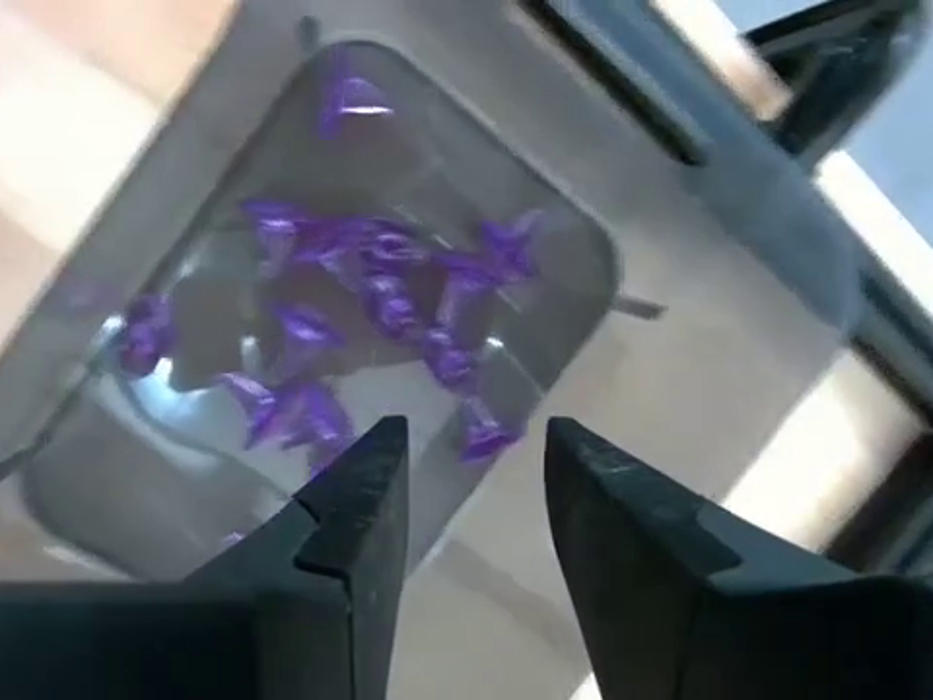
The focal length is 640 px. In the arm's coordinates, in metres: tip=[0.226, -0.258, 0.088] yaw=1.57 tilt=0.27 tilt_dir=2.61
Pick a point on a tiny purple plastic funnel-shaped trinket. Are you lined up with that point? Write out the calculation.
Tiny purple plastic funnel-shaped trinket: at (488, 436)
Where the gripper would land: (426, 373)
Gap right in the image ≈ 0.020 m
Gap up in the image ≈ -0.021 m
Image right, in the arm's axes = (cos(yaw), sin(yaw)) = (cos(1.57), sin(1.57)) = (0.001, 1.000)
Image up, in the arm's axes = (-sin(yaw), cos(yaw)) = (-1.000, 0.001)
Move = gap right · image right + gap up · image up = 0.020 · (0.001, 1.000) + (-0.021) · (-1.000, 0.001) = (0.021, 0.020) m
Goal = tip + move = (0.226, -0.258) + (0.021, 0.020) = (0.247, -0.238) m
Length of the move = √(0.021² + 0.020²) = 0.029 m
Lined up (within 0.02 m)? 0.029 ≥ 0.02, so no
